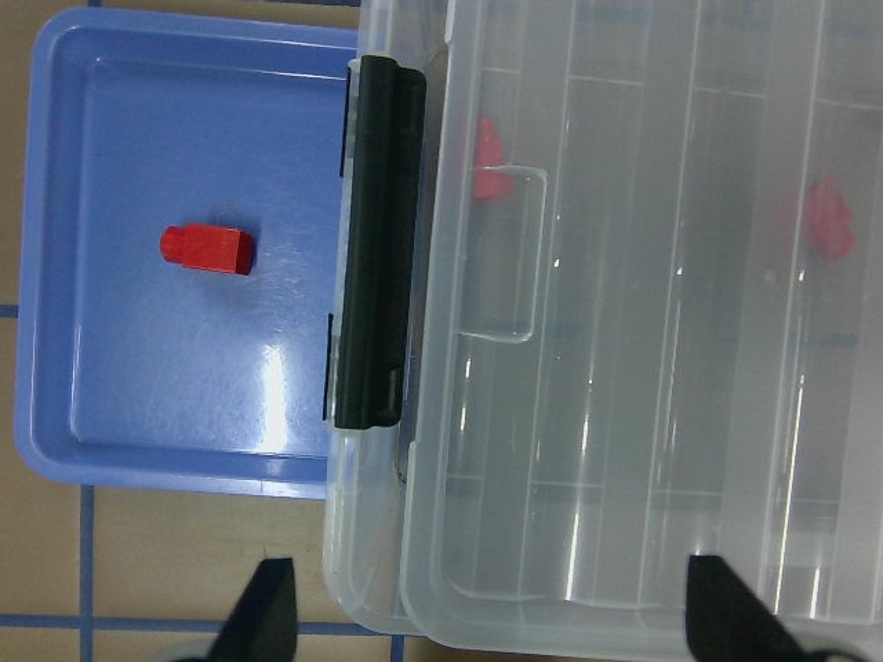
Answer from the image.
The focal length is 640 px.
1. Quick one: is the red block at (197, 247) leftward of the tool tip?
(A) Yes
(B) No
A
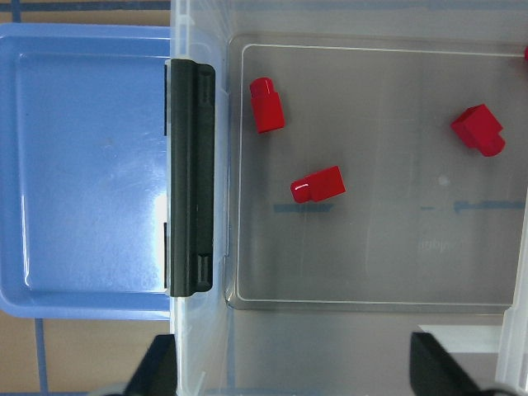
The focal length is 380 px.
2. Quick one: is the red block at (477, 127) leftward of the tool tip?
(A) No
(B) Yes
A
